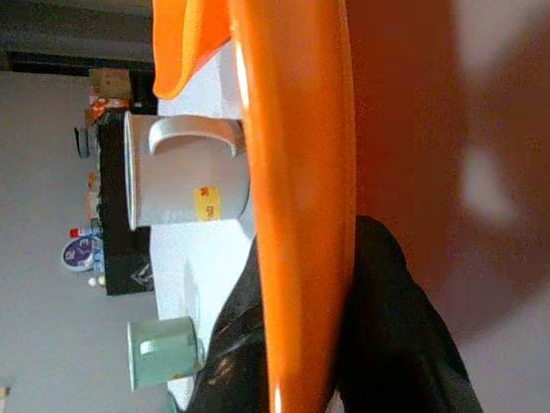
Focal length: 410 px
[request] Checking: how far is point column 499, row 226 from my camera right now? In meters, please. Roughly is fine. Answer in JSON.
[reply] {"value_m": 0.09}
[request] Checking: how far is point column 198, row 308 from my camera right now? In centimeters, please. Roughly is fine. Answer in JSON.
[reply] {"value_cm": 48}
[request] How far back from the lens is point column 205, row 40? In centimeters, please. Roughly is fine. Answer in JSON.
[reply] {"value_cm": 20}
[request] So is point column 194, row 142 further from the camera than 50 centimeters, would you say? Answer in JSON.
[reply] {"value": false}
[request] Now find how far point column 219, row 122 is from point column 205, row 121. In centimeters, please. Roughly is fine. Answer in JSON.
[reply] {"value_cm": 1}
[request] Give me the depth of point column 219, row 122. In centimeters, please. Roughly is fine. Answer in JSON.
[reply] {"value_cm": 27}
